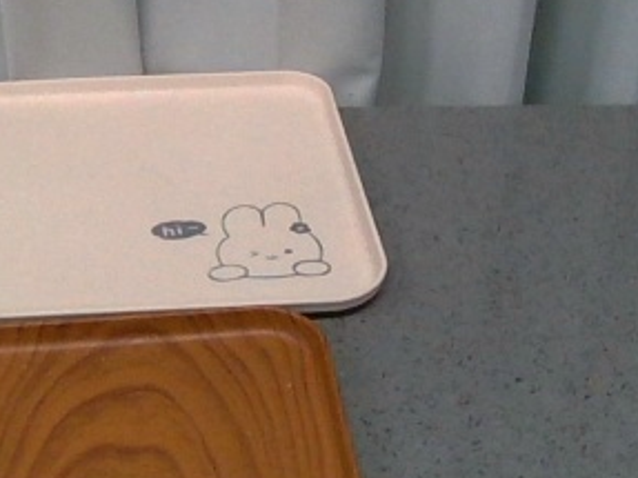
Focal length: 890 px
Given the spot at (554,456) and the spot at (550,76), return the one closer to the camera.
the spot at (554,456)
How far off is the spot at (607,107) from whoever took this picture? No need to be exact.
27 in
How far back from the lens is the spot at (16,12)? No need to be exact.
24 in
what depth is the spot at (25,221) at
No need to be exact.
21 in
